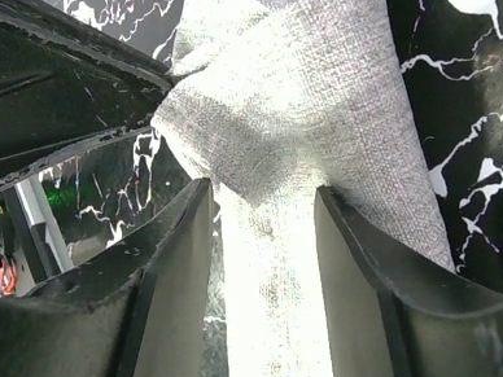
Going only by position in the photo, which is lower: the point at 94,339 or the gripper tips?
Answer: The point at 94,339 is lower in the photo.
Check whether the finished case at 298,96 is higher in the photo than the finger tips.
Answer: Yes.
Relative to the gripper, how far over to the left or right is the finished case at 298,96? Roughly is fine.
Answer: Right: 1 centimetre.
